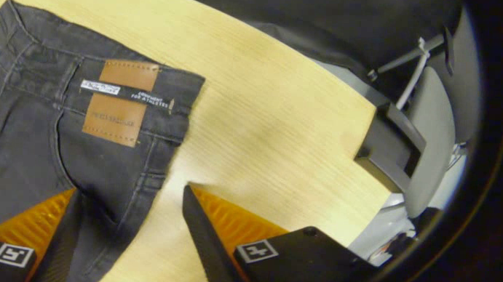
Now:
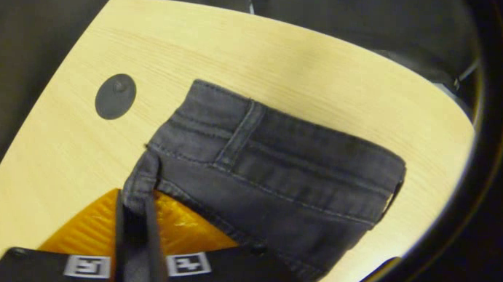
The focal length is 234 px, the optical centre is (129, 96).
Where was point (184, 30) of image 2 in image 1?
out of view
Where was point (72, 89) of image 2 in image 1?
out of view
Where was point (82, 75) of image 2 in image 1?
out of view
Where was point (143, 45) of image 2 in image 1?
out of view
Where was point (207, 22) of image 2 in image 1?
out of view
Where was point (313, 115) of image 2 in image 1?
out of view
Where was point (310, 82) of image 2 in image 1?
out of view
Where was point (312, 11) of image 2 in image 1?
out of view
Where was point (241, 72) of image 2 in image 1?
out of view
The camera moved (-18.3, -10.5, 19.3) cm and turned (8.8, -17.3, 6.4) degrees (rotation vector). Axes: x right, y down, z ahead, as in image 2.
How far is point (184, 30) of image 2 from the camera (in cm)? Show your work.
In image 1: out of view, so can't triangulate
Depth by eye ~ 22.9 cm
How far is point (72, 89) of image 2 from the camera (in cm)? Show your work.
In image 1: out of view, so can't triangulate
Depth by eye ~ 30.5 cm
